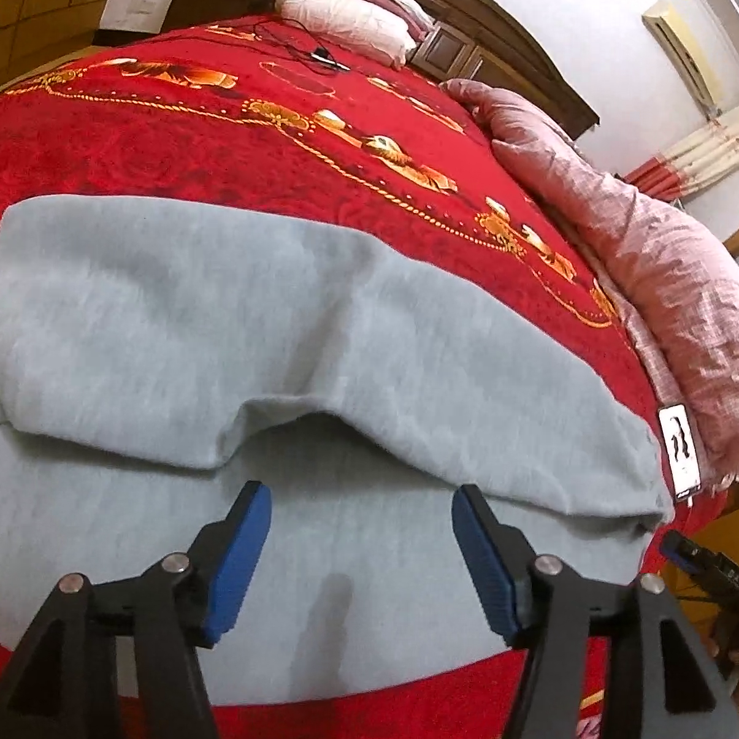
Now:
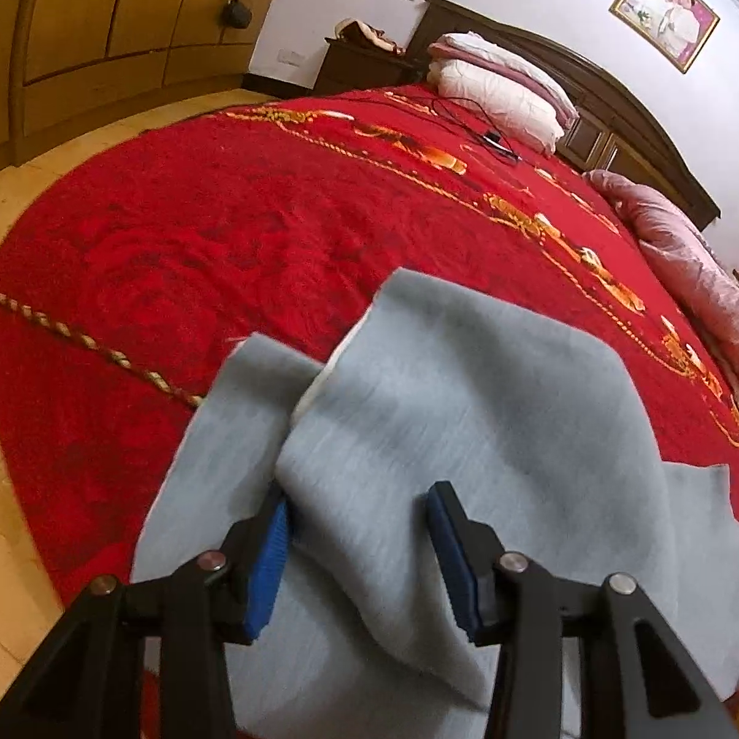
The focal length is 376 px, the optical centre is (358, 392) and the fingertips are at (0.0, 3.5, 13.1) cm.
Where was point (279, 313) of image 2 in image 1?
out of view
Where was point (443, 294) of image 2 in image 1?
[49, 209]
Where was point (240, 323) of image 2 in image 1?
out of view
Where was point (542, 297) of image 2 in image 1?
[256, 182]
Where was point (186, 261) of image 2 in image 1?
out of view
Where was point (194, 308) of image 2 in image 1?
out of view
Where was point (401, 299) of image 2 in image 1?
[9, 227]
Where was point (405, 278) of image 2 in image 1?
[24, 206]
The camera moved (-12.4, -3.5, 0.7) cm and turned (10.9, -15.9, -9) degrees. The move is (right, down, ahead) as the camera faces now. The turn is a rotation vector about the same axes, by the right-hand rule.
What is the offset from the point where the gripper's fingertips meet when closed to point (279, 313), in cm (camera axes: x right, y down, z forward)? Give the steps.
Match in image 1: out of view, so can't triangulate
Depth by eye ≈ 15.7 cm
Right of the camera = (x − centre x) × depth / focal length = (279 − 358) × 15.7 / 376 = -3.3 cm
Down from the camera = (y − centre y) × depth / focal length = (313 − 392) × 15.7 / 376 = -3.3 cm
Offset = (right, down, depth) − fingertips = (-3.3, -3.3, 15.7) − (0.0, 3.5, 13.1) = (-3.3, -6.8, 2.6) cm
Between the fingers? no
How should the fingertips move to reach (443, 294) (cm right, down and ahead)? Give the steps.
Match in image 1: (49, 209)
Lens distortion: too large to triangulate
Depth by eye ≈ 14.6 cm
Right of the camera ≈ 3.4 cm
Down from the camera ≈ -4.0 cm
Offset = (right, down, depth) − fingertips = (3.4, -4.0, 14.6) − (0.0, 3.5, 13.1) = (3.4, -7.5, 1.5) cm
Between the fingers? no
